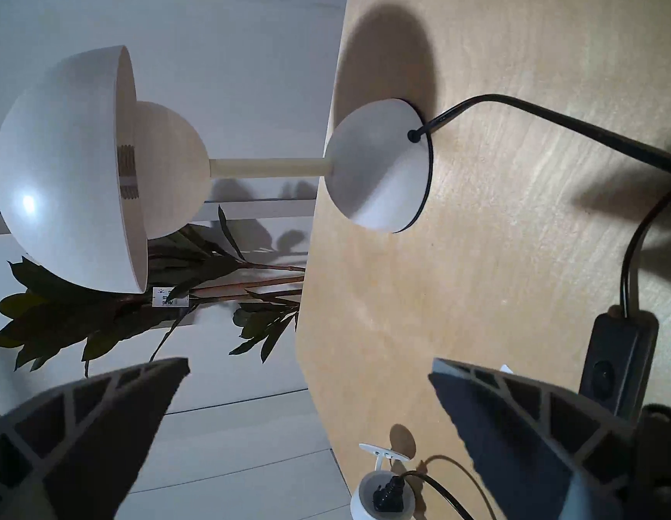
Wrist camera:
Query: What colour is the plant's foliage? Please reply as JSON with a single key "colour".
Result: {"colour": "dark green"}
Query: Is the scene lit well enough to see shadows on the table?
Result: Yes, clear shadows are visible
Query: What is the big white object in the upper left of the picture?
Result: A lamp with a dome shade
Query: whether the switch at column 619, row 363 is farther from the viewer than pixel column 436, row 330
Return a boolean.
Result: False
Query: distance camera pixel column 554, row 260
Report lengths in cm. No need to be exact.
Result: It's about 20 centimeters away.
